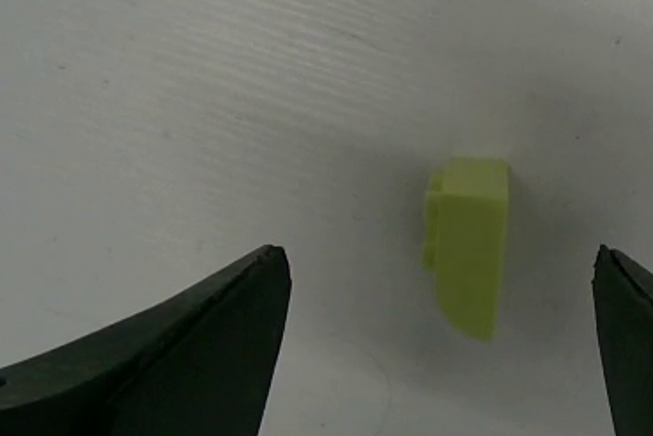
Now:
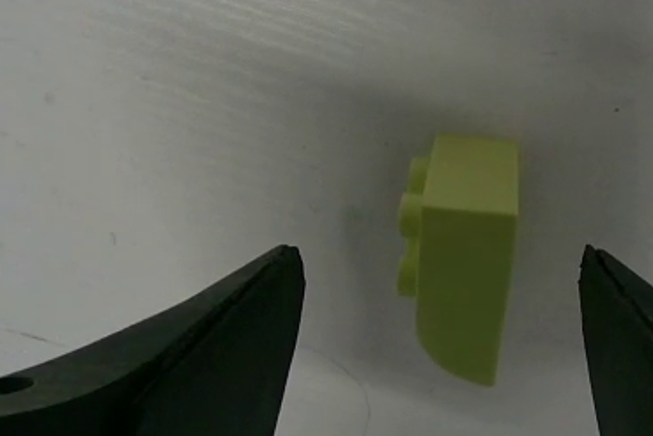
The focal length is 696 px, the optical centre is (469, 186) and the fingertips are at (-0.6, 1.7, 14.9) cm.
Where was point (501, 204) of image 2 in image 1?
[497, 194]
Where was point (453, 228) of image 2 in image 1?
[463, 212]
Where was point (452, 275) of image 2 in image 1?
[461, 248]
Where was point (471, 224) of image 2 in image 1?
[475, 207]
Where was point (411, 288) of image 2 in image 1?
[432, 264]
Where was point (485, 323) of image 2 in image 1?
[486, 287]
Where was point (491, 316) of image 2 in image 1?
[489, 281]
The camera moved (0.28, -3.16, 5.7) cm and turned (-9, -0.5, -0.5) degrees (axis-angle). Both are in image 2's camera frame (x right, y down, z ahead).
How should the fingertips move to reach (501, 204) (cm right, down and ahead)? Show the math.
Match in image 1: (497, 194)
Lens distortion: small
Without the rotation = (497, 194) rotated by (9, 0.5, 0.5) degrees = (504, 84)
Shift in y = 84 − 204 = -120 px
Pixels from centre = 84 − 186 = -102 px
Depth = (focal length × move down − pixels from centre × move ahead) / shift = (696 × (-3.16) − (-102) × 5.7) / (-120) = (-2199.36 − (-581.4)) / (-120) = -1617.96 / (-120) = 13.5 cm
Right of the camera = (x − centre x) × depth / focal length = (501 − 469) × 13.5 / 696 = 0.6 cm
Down from the camera = (y − centre y) × depth / focal length = (204 − 186) × 13.5 / 696 = 0.3 cm
From the fingertips = (right, down, depth) − fingertips = (0.6, 0.3, 13.5) − (-0.6, 1.7, 14.9) = (1.2, -1.4, -1.4) cm
Between the fingers? no
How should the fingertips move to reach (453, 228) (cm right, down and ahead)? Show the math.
Match in image 1: (463, 212)
Lens distortion: small
Without the rotation = (463, 212) rotated by (9, 0.5, 0.5) degrees = (469, 102)
Shift in y = 102 − 228 = -126 px
Pixels from centre = 102 − 186 = -84 px
Depth = (focal length × move down − pixels from centre × move ahead) / shift = (696 × (-3.16) − (-84) × 5.7) / (-126) = (-2199.36 − (-478.8)) / (-126) = -1720.56 / (-126) = 13.7 cm
Right of the camera = (x − centre x) × depth / focal length = (453 − 469) × 13.7 / 696 = -0.3 cm
Down from the camera = (y − centre y) × depth / focal length = (228 − 186) × 13.7 / 696 = 0.8 cm
From the fingertips = (right, down, depth) − fingertips = (-0.3, 0.8, 13.7) − (-0.6, 1.7, 14.9) = (0.3, -0.9, -1.2) cm
Between the fingers? maybe
